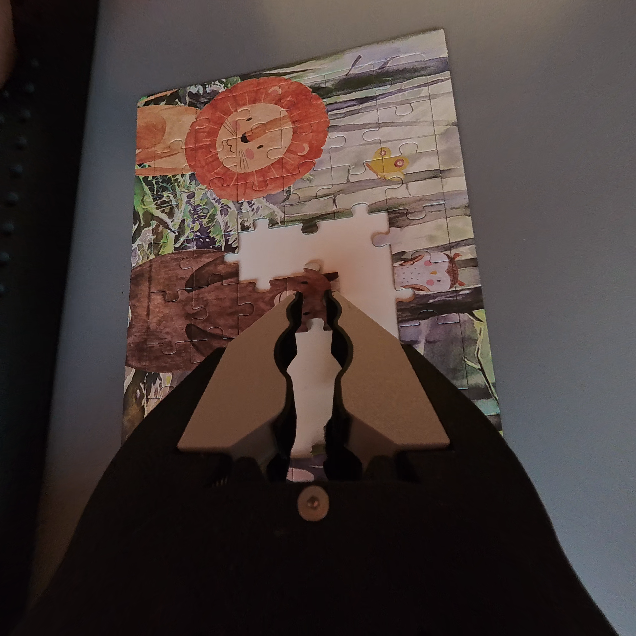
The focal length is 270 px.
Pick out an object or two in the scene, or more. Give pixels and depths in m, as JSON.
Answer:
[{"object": "jigsaw puzzle", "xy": [261, 144], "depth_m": 0.177}]

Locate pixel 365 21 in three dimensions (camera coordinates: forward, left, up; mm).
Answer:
(177, -31, 197)

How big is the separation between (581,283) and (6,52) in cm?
39.2

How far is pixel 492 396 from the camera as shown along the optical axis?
13.4 centimetres

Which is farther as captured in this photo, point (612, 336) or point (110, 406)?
point (110, 406)

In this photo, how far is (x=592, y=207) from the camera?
13.8 cm

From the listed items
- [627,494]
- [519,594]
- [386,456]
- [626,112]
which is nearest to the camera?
[519,594]

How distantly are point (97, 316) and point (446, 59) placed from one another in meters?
0.278

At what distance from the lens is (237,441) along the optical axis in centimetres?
6.5

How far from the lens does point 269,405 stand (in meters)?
0.074

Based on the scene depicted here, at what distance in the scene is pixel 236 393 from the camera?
78 millimetres

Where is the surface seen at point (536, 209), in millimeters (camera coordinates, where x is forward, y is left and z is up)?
(143, -117, 58)

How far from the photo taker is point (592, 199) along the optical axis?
0.139m

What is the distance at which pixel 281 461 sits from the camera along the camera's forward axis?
0.146m

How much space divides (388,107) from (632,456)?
0.222 meters

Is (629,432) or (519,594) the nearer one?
(519,594)

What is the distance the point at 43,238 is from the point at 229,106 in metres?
0.158

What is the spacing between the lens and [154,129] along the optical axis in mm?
195
